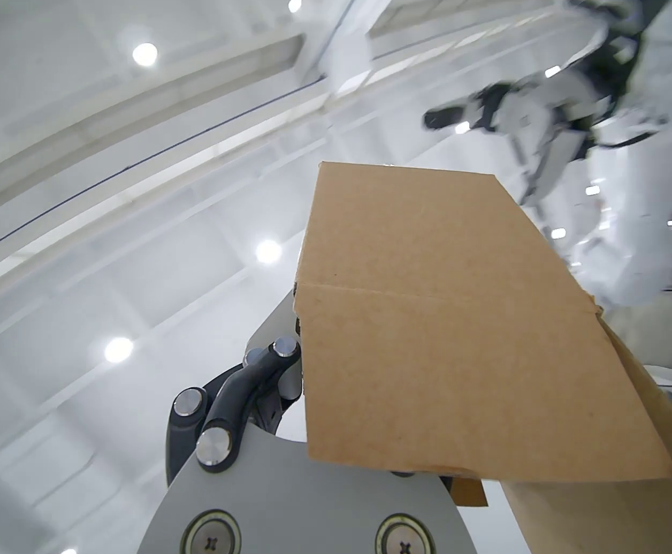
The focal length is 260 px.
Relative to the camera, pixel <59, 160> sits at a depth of 250 cm.
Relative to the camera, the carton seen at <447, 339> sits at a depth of 6 cm.
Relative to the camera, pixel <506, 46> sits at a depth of 399 cm.
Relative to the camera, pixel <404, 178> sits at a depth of 11 cm.
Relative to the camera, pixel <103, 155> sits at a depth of 272 cm.
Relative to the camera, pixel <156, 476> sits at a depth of 360 cm.
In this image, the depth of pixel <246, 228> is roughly 352 cm.
